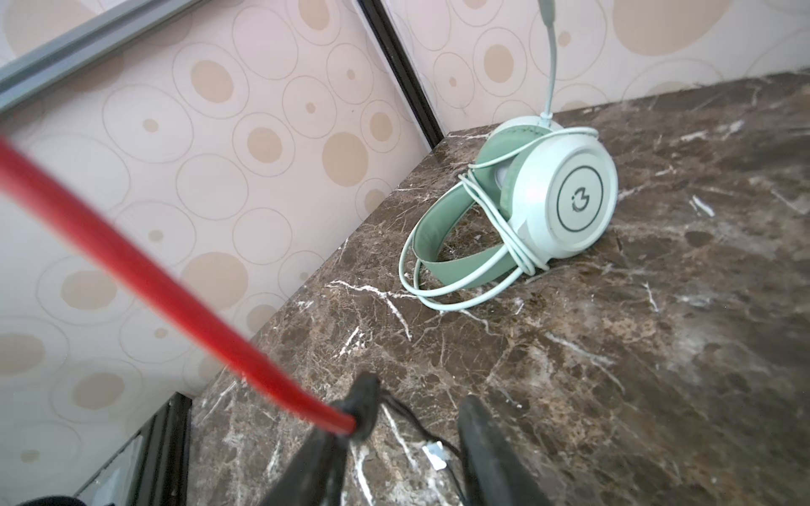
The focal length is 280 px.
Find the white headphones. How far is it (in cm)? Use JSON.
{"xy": [541, 180], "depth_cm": 22.3}
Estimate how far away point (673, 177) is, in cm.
26.7
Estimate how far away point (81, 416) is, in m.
0.450
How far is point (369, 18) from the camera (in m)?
0.572
